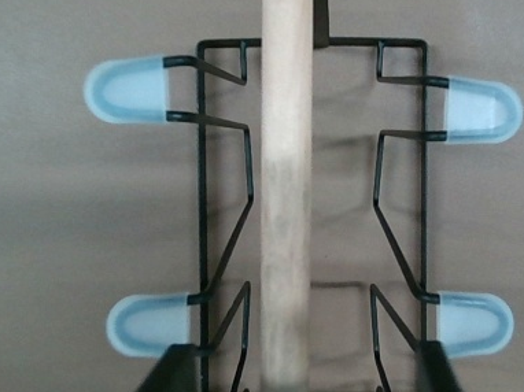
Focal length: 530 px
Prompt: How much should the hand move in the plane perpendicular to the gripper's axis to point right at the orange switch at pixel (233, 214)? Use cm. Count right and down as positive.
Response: Orange switch not found.

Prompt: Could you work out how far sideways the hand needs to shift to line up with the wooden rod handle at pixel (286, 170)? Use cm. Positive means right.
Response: -0.3

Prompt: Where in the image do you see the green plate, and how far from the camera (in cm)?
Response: No green plate in view.

